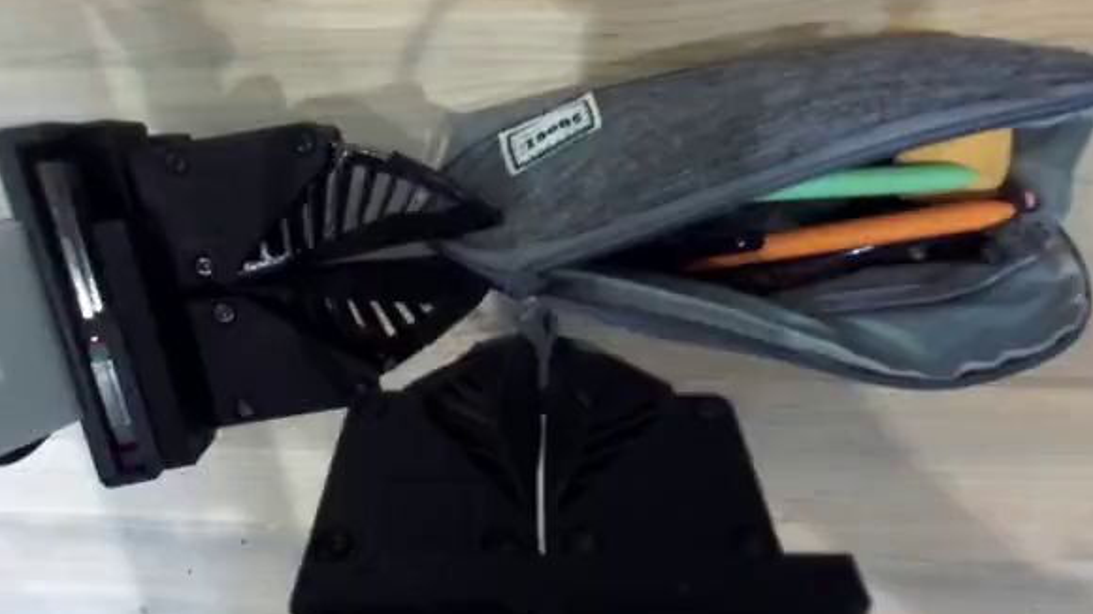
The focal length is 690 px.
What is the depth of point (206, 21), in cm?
28.3
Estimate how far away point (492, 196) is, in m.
0.23
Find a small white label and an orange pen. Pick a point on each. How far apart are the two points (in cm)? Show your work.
Small white label: pixel (547, 134), depth: about 23.4 cm
Orange pen: pixel (939, 221), depth: about 23.8 cm
Difference in the image plane: about 13.9 cm
Depth difference = 23.8 - 23.4 = 0.4 cm
Straight-line distance = sqrt(difference in the image plane^2 + depth difference^2) = sqrt(13.9^2 + 0.4^2) = 13.9 cm
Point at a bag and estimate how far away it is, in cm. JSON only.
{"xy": [609, 166], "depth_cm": 21.6}
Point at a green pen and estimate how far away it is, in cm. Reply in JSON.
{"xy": [935, 177], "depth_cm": 24.2}
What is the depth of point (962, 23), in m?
0.26
